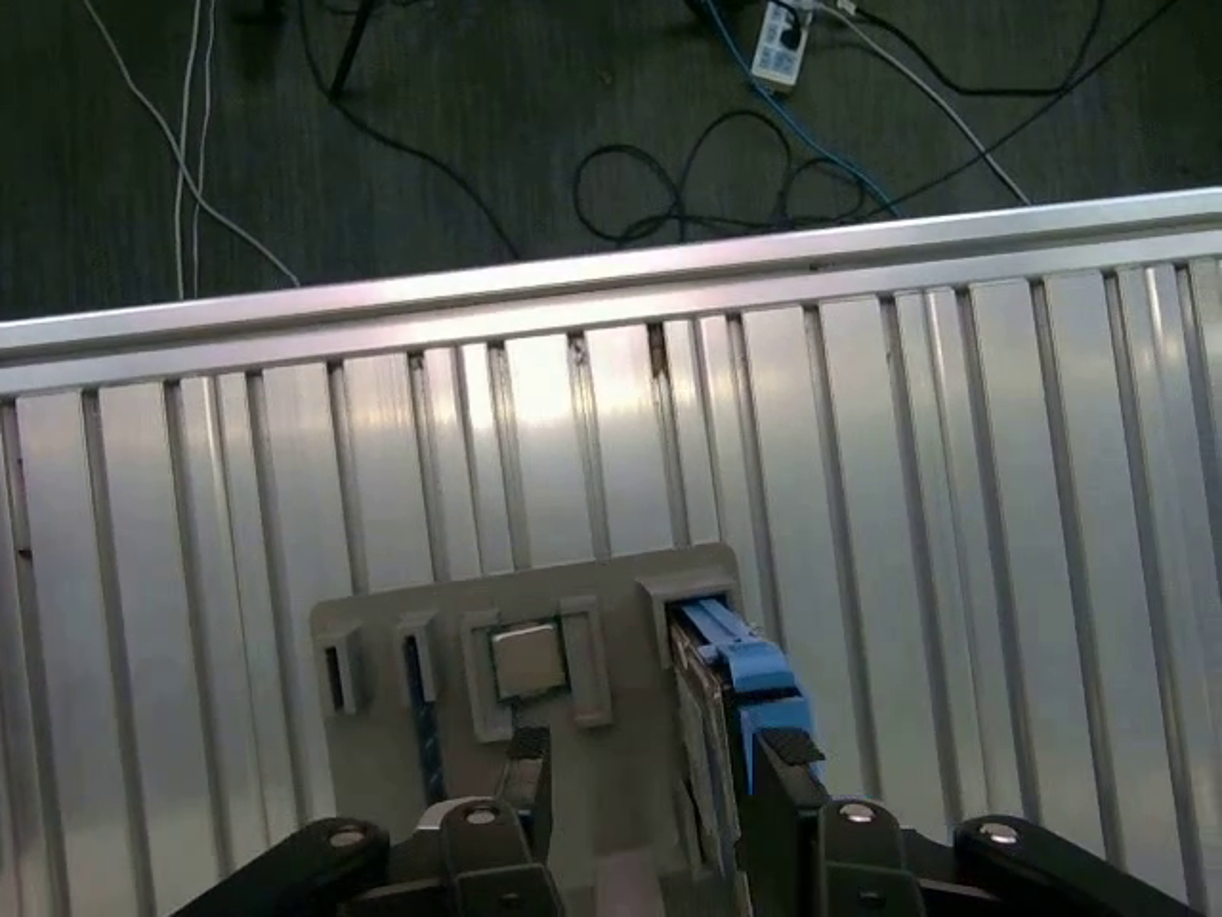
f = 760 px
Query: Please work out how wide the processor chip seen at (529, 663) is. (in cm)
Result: 3.1 centimeters
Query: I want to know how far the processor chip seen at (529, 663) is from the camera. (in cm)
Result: 35.5 centimeters
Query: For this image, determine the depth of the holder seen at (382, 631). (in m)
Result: 0.360 meters
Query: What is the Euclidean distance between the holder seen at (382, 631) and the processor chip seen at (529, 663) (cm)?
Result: 7.2 centimeters
